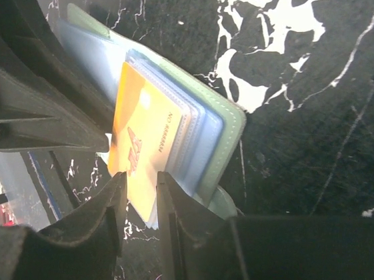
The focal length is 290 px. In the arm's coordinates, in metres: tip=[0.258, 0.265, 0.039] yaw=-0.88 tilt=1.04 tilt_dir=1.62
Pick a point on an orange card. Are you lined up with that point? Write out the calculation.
Orange card: at (142, 131)
Going straight down, the gripper lands at: (179, 164)
Gap right in the image ≈ -0.015 m
Gap up in the image ≈ 0.019 m
Image right, in the arm's axes = (cos(yaw), sin(yaw)) = (cos(-0.88), sin(-0.88)) = (0.637, -0.771)
Image up, in the arm's axes = (-sin(yaw), cos(yaw)) = (0.771, 0.637)
Move = gap right × image right + gap up × image up = -0.015 × (0.637, -0.771) + 0.019 × (0.771, 0.637) = (0.005, 0.024) m
Target = tip + move = (0.258, 0.265) + (0.005, 0.024) = (0.263, 0.289) m
Length of the move = √(0.005² + 0.024²) = 0.025 m
Lined up (within 0.02 m)? 0.025 ≥ 0.02, so no
